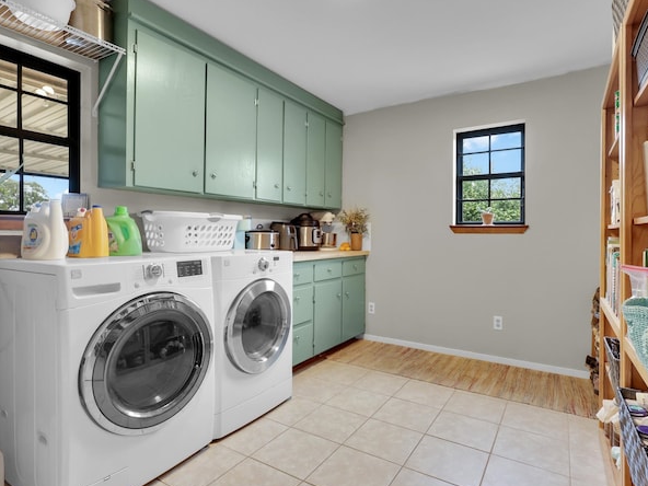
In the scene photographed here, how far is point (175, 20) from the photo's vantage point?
222 cm

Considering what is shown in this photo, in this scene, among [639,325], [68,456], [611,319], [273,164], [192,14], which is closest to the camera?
[639,325]

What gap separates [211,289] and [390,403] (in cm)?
138

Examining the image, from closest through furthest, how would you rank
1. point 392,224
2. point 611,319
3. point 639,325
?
point 639,325 → point 611,319 → point 392,224

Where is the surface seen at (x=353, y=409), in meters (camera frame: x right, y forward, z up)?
(0.18, 2.30, -1.04)

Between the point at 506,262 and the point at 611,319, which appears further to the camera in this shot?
the point at 506,262

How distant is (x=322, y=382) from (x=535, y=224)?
6.87 ft

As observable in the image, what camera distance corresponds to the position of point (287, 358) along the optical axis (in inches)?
94.6

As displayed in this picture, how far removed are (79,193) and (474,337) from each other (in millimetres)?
3133

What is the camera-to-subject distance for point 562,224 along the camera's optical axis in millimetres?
2831

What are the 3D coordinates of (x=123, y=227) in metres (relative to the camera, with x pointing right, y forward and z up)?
(-1.02, 1.89, 0.08)

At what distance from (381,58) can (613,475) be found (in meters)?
2.72

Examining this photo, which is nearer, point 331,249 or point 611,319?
point 611,319

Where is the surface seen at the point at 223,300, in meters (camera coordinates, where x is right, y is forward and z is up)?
(-0.52, 1.95, -0.30)

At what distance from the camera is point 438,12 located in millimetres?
2105

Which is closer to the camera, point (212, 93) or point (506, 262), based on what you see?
point (212, 93)

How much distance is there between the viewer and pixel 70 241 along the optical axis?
1809 mm

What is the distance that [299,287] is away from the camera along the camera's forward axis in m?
2.87

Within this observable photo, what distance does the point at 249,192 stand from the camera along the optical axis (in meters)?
2.84

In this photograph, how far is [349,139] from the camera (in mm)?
3890

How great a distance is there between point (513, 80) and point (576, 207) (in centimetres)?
114

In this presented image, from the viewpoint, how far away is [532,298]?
296 cm

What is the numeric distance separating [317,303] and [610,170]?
216 centimetres
